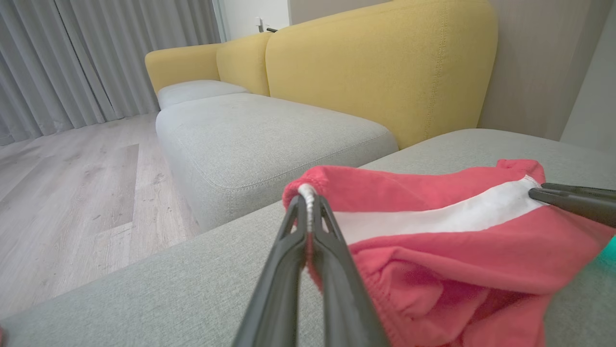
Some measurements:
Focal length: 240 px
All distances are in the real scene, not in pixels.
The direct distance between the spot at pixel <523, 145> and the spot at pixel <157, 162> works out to 68 inches.
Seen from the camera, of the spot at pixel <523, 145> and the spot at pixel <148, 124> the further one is the spot at pixel <148, 124>.
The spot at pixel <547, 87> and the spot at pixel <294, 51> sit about 38 inches from each other.
